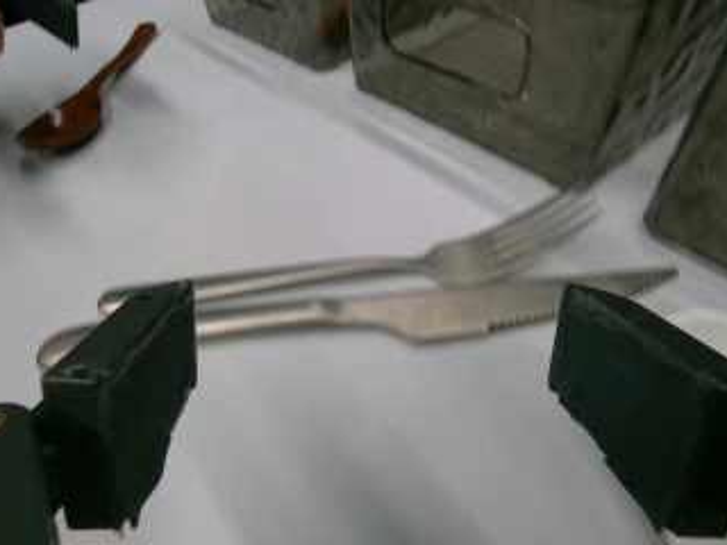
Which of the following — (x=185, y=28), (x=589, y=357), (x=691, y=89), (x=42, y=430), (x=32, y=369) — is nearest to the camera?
(x=42, y=430)

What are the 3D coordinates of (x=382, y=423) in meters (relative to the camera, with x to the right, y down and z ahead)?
(0.006, 0.046, 0.151)

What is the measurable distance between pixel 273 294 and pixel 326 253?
29 millimetres

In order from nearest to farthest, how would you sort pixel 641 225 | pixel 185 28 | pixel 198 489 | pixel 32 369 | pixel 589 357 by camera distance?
pixel 589 357 → pixel 198 489 → pixel 32 369 → pixel 641 225 → pixel 185 28

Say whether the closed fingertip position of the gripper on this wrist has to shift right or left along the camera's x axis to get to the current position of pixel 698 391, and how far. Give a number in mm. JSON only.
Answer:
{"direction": "right", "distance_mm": 43}

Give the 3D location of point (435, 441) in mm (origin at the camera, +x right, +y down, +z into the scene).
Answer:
(21, 50, 146)

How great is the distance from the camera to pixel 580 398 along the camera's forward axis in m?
0.090

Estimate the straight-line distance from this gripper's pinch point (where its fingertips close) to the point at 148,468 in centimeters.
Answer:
5.7

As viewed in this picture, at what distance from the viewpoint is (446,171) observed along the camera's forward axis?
0.751 feet

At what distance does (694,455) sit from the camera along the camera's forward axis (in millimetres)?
67

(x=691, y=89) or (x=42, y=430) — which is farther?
(x=691, y=89)

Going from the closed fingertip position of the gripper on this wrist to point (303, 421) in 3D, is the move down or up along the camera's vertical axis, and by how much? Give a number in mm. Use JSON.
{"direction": "down", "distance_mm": 38}

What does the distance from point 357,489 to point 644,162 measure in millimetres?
183

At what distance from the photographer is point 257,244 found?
209mm

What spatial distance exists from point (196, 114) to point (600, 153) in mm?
217

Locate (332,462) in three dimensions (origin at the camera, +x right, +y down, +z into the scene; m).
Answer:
(-0.009, 0.056, 0.144)

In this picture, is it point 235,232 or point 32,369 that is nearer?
point 32,369

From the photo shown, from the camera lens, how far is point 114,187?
0.247 m

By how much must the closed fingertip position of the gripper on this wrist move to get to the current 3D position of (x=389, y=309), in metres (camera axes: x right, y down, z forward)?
(0.009, 0.005, 0.063)

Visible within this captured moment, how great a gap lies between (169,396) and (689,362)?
0.249 feet

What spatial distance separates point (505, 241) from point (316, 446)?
0.103 metres

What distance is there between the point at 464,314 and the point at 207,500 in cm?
10.0

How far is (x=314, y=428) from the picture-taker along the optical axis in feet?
0.497

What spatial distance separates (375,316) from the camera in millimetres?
174

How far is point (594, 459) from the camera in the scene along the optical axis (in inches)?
5.50

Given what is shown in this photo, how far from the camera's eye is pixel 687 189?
0.567ft

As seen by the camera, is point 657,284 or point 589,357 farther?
point 657,284
